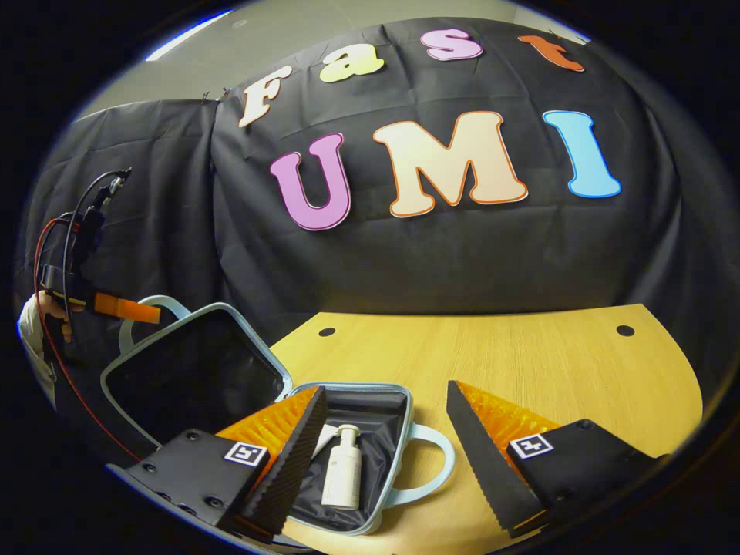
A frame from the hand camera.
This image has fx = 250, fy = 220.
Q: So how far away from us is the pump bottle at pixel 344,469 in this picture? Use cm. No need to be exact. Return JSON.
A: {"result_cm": 24}
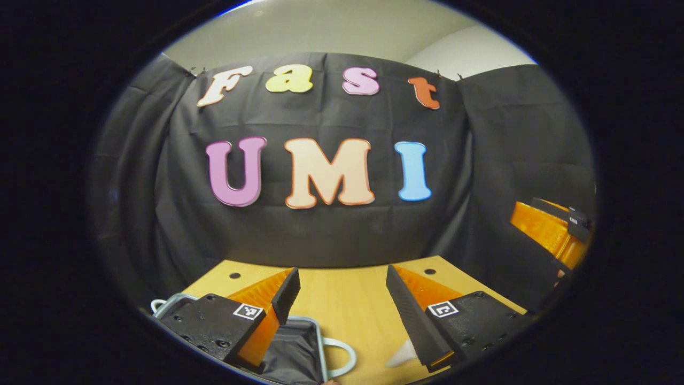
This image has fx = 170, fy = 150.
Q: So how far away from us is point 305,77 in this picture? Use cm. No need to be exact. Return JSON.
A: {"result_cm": 59}
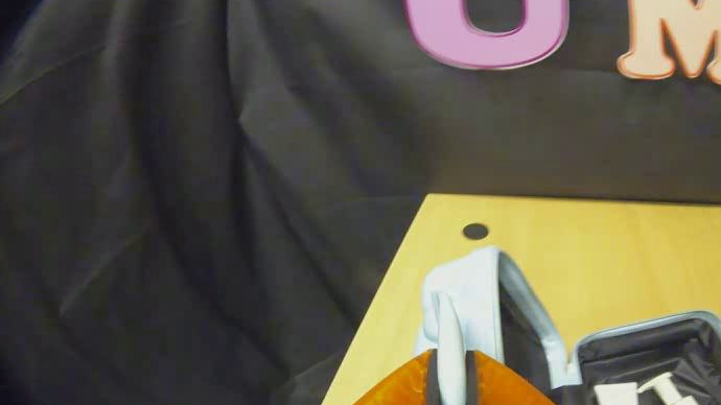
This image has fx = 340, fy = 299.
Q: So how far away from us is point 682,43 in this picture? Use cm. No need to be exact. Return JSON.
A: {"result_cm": 30}
